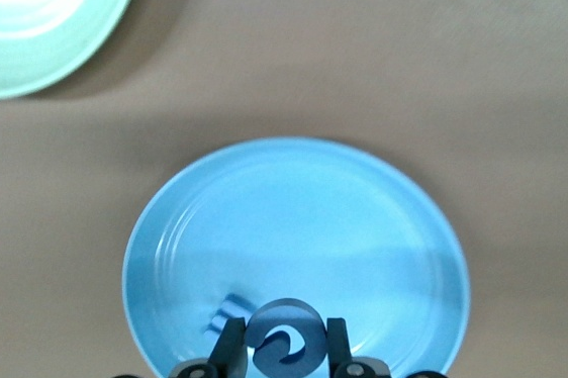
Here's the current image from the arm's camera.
[request] Does the curled blue letter stretch wider than 6 cm?
[a] No [b] Yes
[reply] a
[request] how far away is the curled blue letter at pixel (281, 342) from the blue plate at pixel (390, 244)
[a] 22.5 cm [b] 10.4 cm
[reply] b
